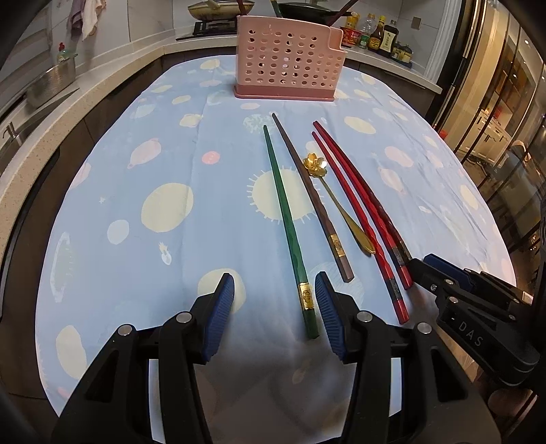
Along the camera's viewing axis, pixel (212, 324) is 0.08 m out.
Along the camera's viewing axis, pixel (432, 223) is 0.19 m out.
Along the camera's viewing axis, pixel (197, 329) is 0.07 m out.
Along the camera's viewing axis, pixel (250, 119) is 0.26 m out.
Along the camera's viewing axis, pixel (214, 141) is 0.22 m out.
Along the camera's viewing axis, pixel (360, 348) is 0.06 m out.
